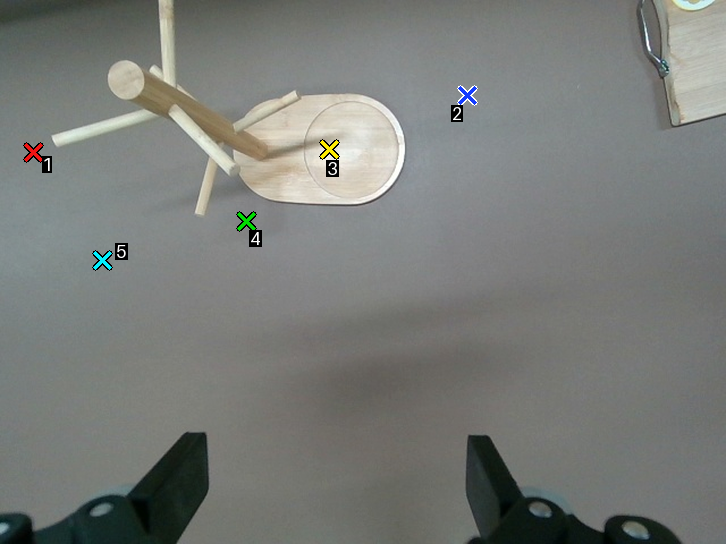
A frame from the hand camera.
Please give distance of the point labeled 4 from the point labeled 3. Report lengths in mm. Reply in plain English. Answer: ~142 mm
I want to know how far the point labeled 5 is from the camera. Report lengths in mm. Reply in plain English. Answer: 586 mm or so.
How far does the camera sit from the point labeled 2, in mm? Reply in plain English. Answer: I'd say 537 mm.
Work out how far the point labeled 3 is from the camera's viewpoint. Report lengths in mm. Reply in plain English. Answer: 547 mm, roughly.
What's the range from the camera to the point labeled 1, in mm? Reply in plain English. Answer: Maybe 572 mm.
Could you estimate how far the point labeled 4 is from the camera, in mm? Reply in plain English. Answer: Approximately 570 mm.
